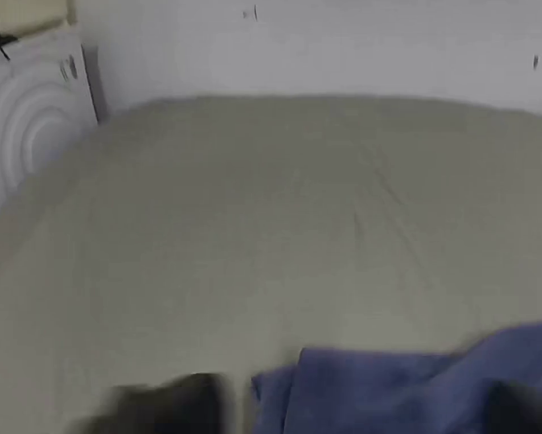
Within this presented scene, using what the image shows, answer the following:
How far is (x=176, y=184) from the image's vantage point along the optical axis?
52.4 centimetres

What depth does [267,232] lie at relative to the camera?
1.269 feet

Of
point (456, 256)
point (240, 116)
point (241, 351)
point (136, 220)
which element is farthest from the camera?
point (240, 116)

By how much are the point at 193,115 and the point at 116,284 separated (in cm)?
62.3

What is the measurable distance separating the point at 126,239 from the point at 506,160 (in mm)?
658

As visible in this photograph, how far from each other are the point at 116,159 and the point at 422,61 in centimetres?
91.3

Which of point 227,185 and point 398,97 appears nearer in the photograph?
point 227,185

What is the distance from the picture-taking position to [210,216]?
43.2 centimetres

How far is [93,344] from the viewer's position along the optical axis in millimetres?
284

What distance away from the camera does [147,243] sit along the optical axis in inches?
15.86

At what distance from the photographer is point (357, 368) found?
0.714 ft

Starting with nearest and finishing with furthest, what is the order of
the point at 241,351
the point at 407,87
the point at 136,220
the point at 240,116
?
the point at 241,351, the point at 136,220, the point at 240,116, the point at 407,87

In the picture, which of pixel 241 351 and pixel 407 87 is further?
pixel 407 87

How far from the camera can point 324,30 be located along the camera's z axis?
90.7 centimetres

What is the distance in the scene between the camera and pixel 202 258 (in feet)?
1.197

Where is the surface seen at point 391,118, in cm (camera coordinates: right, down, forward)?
(28.0, -24.2, 71.7)

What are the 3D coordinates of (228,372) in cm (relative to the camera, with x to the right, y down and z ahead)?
(-4.0, 12.4, 24.5)

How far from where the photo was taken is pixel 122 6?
37.66 inches

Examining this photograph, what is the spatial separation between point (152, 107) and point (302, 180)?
0.767 m

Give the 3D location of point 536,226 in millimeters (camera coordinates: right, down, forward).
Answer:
(350, 7, 328)

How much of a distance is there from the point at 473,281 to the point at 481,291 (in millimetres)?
16

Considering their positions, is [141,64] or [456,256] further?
[141,64]

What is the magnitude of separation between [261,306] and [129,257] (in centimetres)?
19.4
